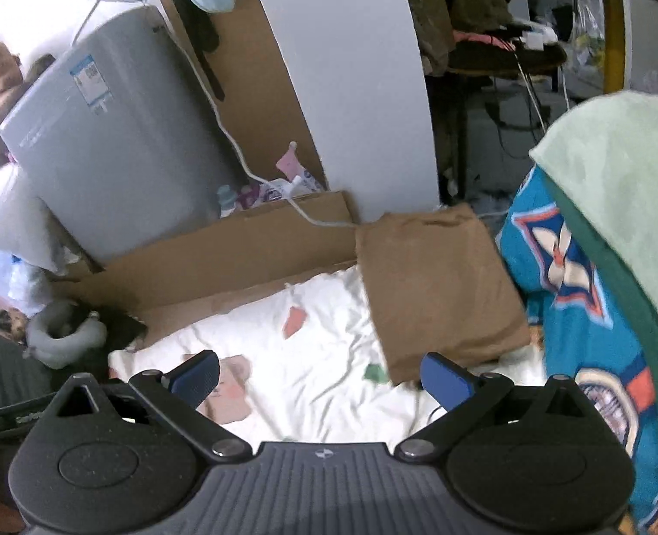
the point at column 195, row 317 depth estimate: 85.0 cm
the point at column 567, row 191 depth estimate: 29.6 cm
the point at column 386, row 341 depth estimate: 53.4 cm
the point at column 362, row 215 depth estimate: 71.3 cm
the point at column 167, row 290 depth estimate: 87.5 cm
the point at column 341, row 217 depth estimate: 68.6 cm
